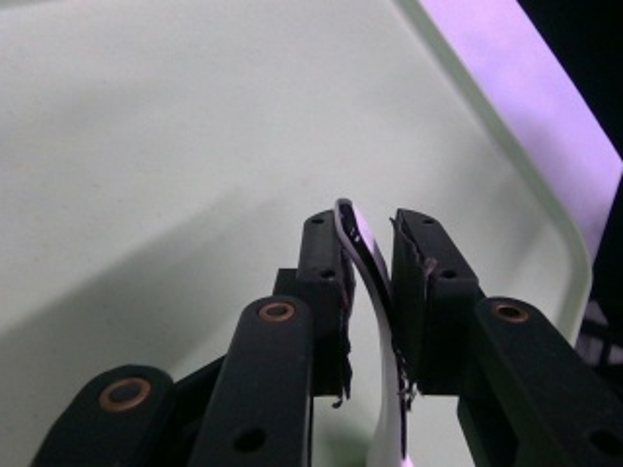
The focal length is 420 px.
The z-distance from the camera to the spot at pixel <256, 207> is 162 mm.
The spot at pixel <493, 96> lies at roughly 305 mm from the camera.
The spot at pixel <197, 269> has a depth from the camera of 142 mm.
Relative to the camera, the spot at pixel <549, 308> sits at a depth of 247 mm.
From where the picture was taken, the spot at pixel <396, 37> is about 258 mm away.
The spot at pixel <106, 141> has a depth from the camera of 140 mm.
